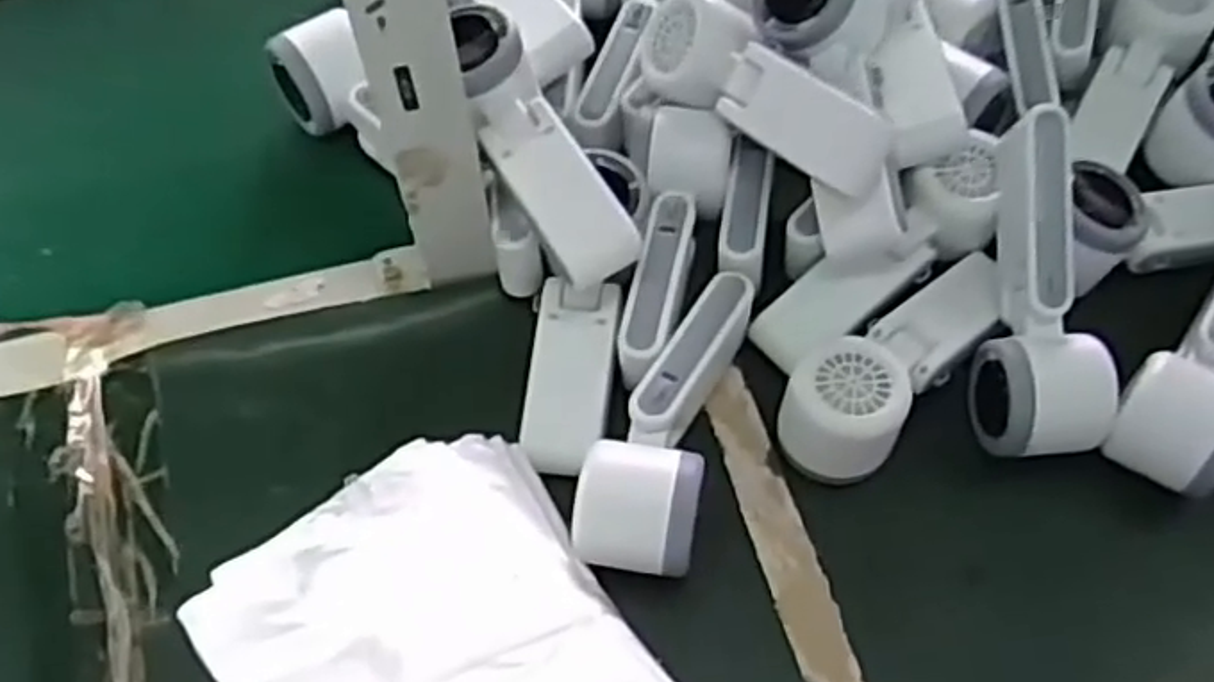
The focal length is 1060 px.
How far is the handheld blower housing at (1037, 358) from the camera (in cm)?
52.7
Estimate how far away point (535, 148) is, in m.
0.508
